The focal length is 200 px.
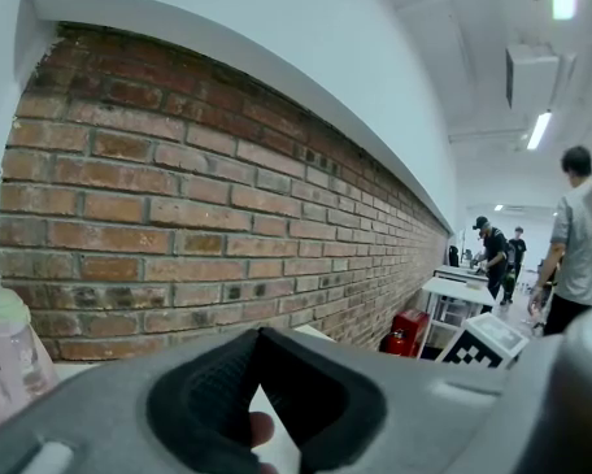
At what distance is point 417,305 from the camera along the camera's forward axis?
2.126 metres

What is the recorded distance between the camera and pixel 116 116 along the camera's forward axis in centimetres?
23.5

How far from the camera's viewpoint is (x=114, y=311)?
0.267 m

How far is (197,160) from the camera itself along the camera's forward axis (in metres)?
0.365

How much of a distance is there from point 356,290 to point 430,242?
73.52 inches

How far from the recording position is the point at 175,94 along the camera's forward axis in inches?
12.07

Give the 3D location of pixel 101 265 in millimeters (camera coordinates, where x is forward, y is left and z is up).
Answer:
(249, 348, -55)

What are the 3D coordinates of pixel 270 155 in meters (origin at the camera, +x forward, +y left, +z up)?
(0.496, 0.063, 0.219)

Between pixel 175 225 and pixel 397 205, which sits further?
pixel 397 205

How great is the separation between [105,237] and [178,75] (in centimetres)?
37.2

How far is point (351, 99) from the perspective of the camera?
48.3 centimetres

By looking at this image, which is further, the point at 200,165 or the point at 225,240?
the point at 225,240

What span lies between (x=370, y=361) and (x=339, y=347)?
0.017m

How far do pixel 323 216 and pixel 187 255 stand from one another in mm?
459

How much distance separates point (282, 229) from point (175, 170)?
1.033ft

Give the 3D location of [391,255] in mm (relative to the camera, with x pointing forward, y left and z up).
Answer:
(1194, -597, -112)

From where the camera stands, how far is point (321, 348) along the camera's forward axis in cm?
8.3

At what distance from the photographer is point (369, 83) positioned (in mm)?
560

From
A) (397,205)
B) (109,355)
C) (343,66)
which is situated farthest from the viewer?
(397,205)

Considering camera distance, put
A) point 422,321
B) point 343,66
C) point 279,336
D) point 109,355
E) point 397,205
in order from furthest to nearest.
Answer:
point 422,321
point 397,205
point 343,66
point 109,355
point 279,336

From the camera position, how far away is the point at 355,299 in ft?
2.983

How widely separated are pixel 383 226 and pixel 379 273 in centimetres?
26.1

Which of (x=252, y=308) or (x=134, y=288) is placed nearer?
(x=134, y=288)
